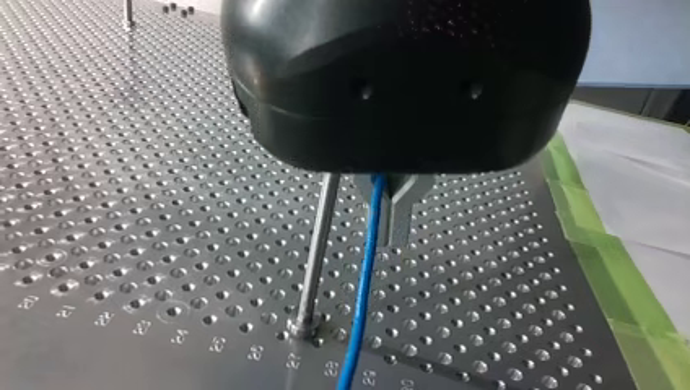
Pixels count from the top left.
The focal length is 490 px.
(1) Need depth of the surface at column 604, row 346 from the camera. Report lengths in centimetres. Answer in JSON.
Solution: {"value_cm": 30.8}
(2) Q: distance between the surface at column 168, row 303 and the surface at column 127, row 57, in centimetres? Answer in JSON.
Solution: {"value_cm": 41.5}
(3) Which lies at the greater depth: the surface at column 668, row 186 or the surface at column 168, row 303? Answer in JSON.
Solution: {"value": "surface at column 668, row 186"}
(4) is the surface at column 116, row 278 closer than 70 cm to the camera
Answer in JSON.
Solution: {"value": true}
